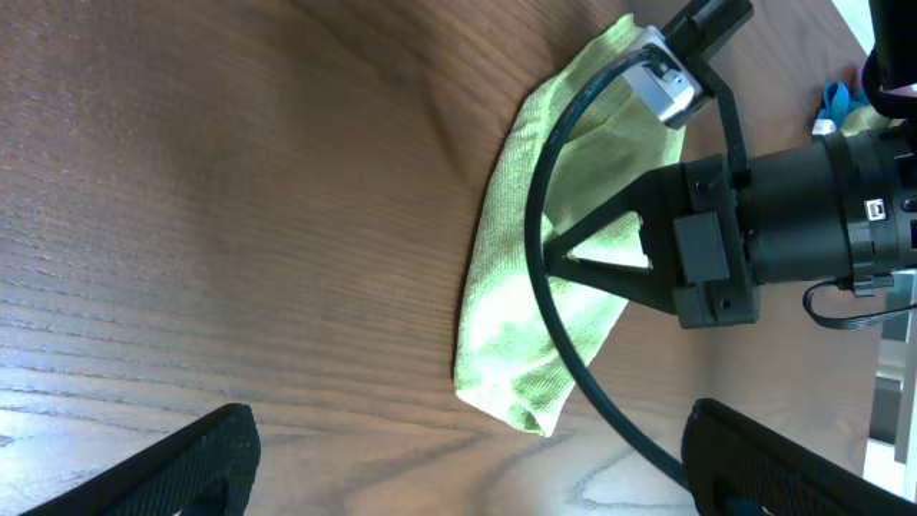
how far till the fingertips are even with the cloth near 513,380 -> About 15.4 cm
Which way is the cloth near 513,380 from the gripper, left or right? -> Right
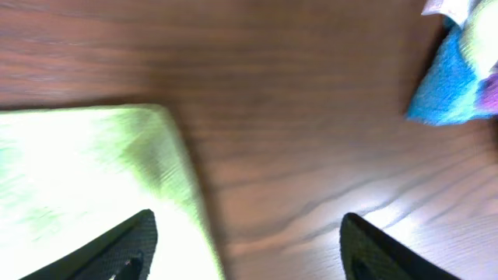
how far till the fingertips are even with the cloth near 83,155 -> About 3.2 cm
Which way is the cloth near 83,155 from the gripper, left or right? -> Left
